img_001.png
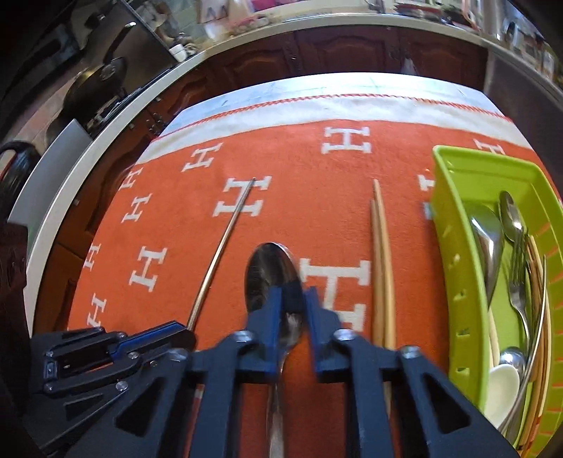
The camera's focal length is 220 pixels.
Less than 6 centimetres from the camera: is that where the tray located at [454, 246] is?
Nope.
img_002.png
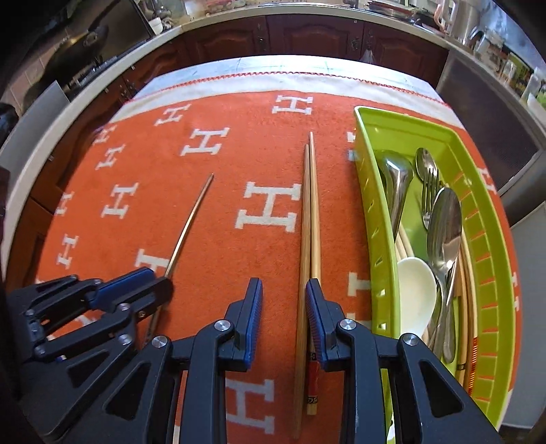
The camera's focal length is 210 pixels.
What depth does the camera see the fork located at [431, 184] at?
Around 15.4 centimetres.
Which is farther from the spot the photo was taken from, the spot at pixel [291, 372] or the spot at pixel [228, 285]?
The spot at pixel [228, 285].
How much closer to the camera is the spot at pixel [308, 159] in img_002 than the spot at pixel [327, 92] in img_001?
8.0 centimetres.
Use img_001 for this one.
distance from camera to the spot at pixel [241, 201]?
Around 18.1 centimetres.
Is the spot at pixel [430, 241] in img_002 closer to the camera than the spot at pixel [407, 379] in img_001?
Nope.
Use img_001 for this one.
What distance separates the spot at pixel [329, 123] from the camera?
Around 21.0 centimetres.
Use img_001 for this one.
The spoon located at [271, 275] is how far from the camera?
Around 12.1 centimetres.
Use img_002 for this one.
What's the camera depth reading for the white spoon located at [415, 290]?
Around 10.9 centimetres.
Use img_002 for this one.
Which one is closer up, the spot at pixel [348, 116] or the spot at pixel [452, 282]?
The spot at pixel [452, 282].
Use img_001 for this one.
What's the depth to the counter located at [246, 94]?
Around 32.7 centimetres.
